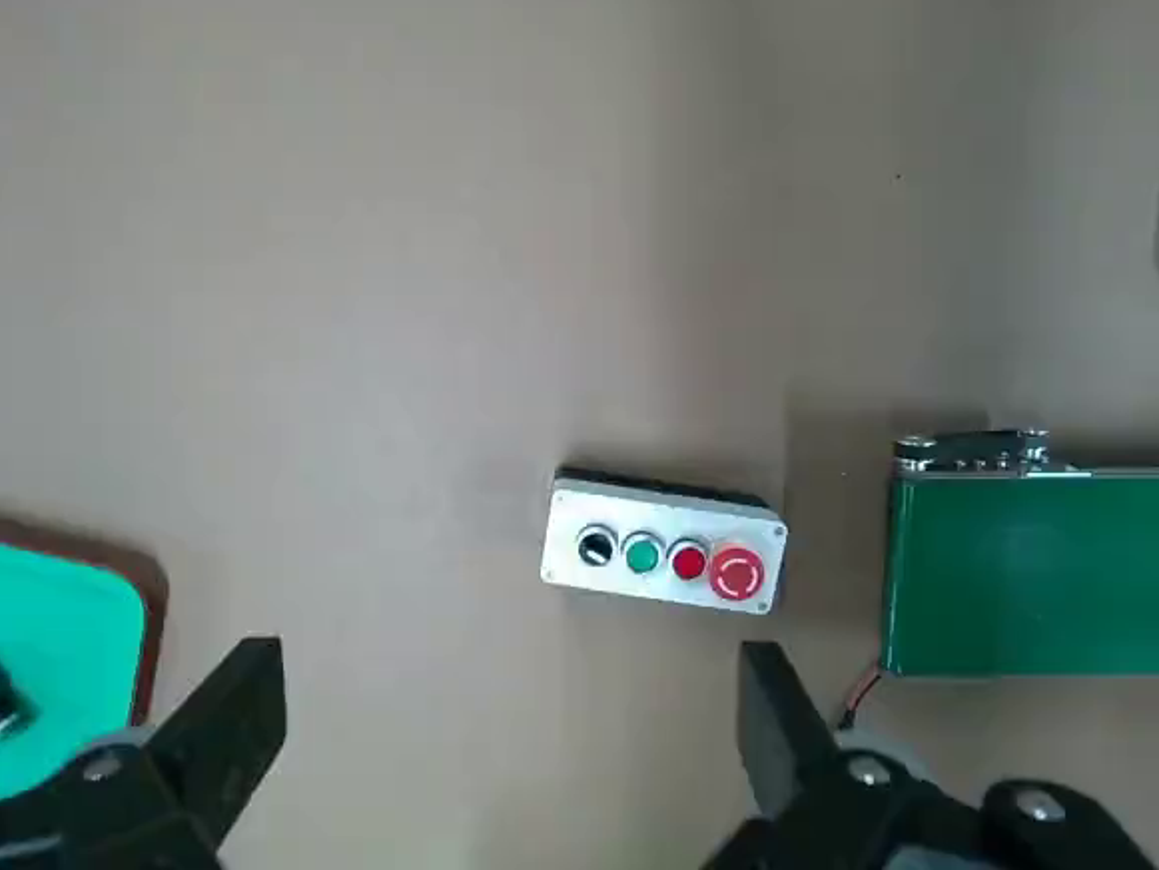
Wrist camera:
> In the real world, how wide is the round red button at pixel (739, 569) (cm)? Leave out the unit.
3.6
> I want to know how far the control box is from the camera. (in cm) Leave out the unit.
55.3
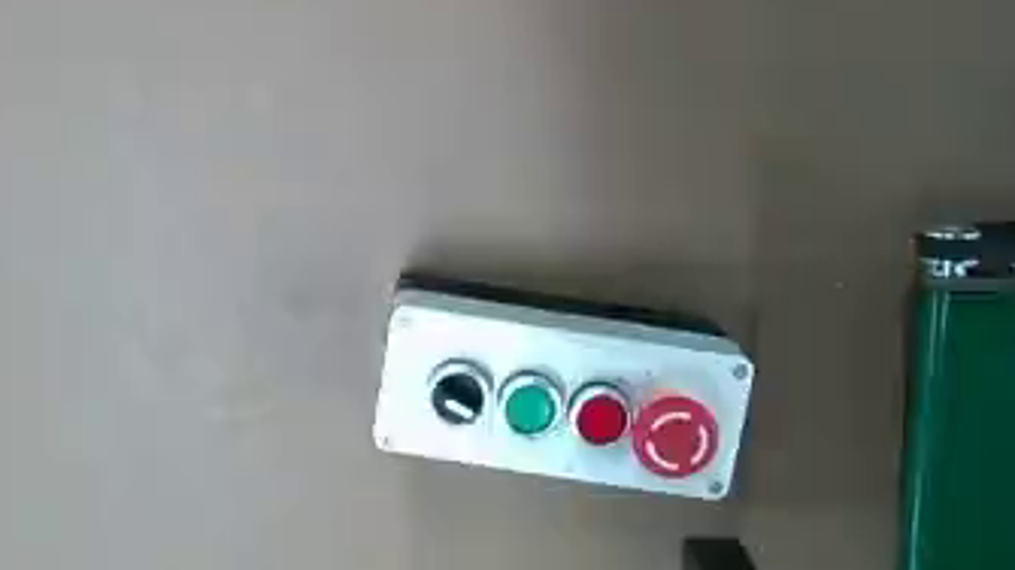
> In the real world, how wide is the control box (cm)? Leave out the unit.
8.1
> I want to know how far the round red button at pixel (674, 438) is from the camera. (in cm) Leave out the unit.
52.7
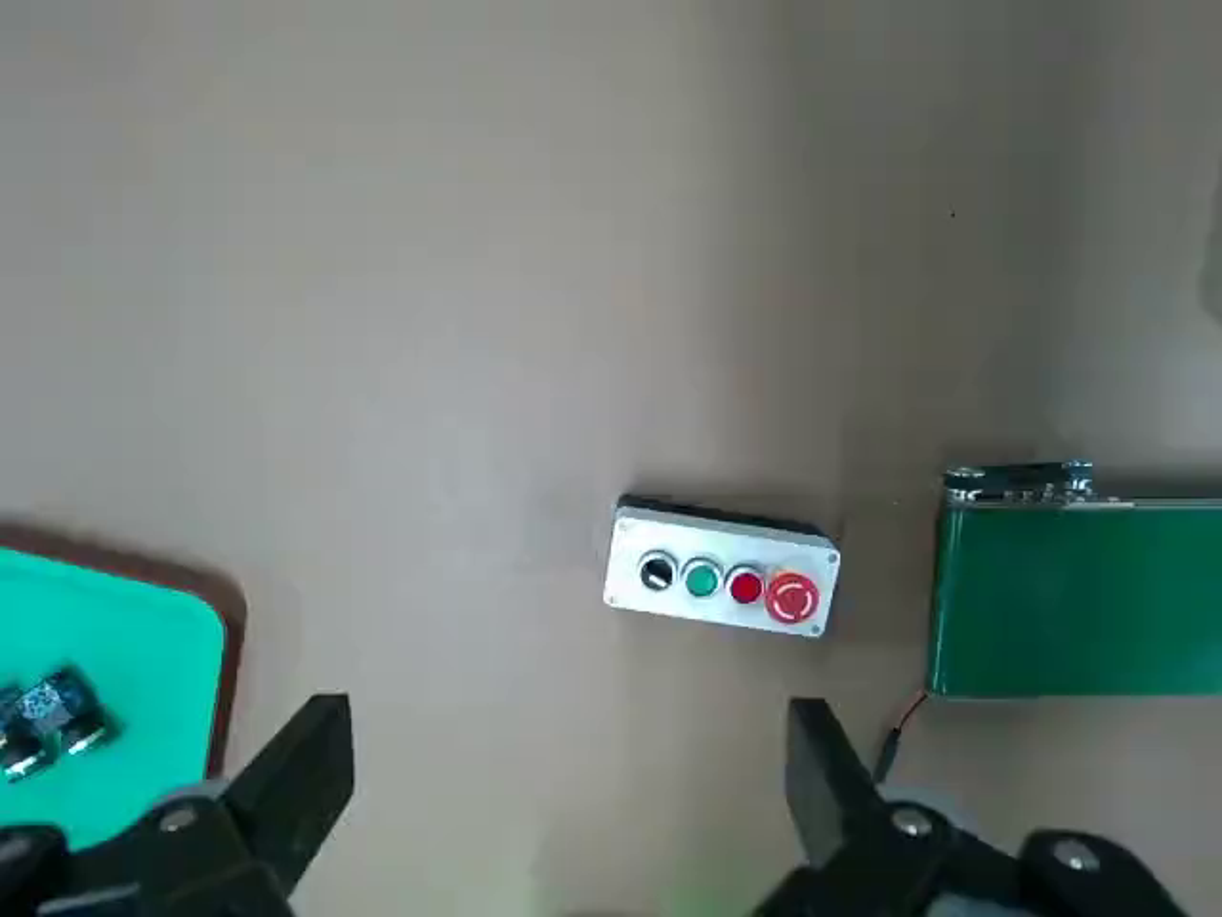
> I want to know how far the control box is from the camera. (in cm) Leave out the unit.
55.1
